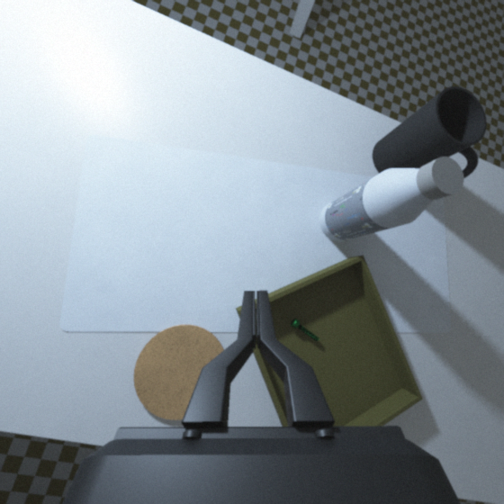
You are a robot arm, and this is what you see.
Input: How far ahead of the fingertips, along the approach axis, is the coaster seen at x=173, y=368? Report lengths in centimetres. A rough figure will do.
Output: 5
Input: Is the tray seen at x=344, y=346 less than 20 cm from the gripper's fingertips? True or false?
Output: false
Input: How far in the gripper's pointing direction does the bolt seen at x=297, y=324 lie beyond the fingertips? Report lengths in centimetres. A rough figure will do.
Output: 9
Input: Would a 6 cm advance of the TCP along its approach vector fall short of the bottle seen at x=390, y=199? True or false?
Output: true
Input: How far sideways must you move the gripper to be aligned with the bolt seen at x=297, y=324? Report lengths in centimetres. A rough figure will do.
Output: 5 to the right
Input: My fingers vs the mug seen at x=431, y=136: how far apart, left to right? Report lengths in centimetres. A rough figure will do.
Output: 20 to the right
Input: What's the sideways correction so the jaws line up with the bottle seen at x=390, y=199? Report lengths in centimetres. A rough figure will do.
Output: 12 to the right
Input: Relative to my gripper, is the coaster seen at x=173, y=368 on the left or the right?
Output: left
